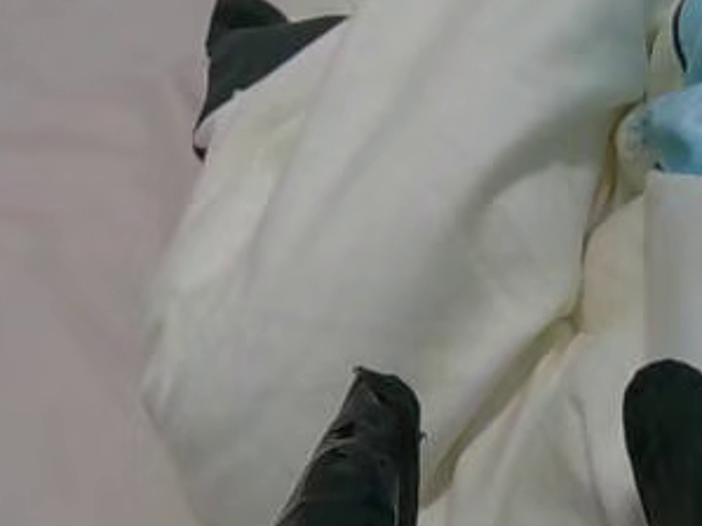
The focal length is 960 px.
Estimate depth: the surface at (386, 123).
I'd say 0.183 m.

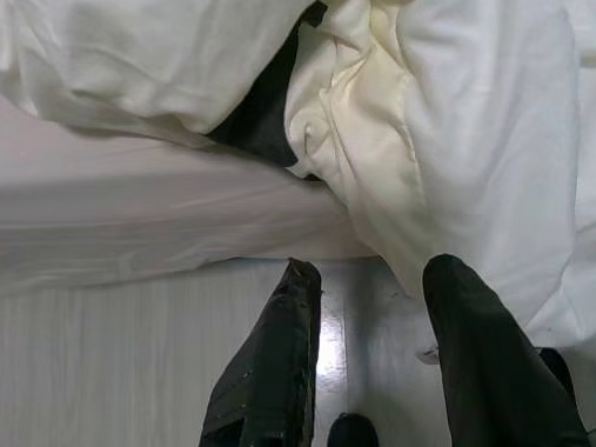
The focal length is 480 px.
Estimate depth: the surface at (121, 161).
I'd say 0.231 m.

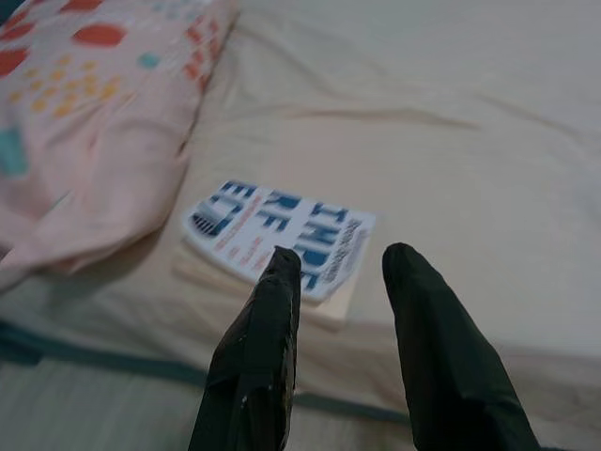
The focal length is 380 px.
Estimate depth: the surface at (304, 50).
I'd say 0.601 m.

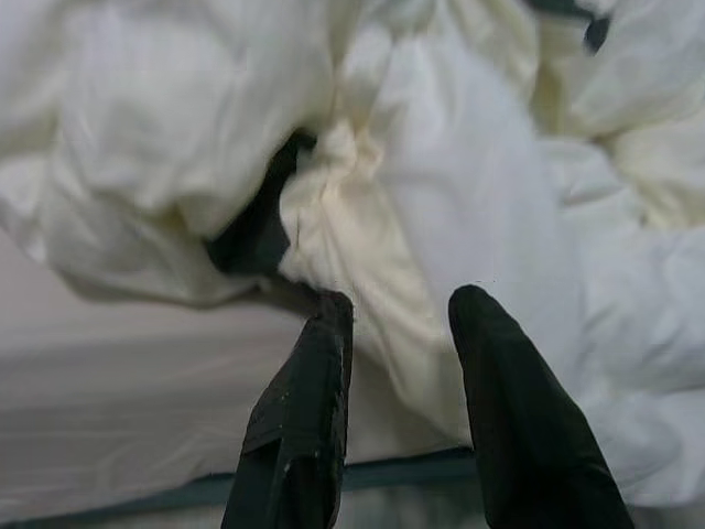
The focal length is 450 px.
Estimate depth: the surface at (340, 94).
I'd say 0.169 m.

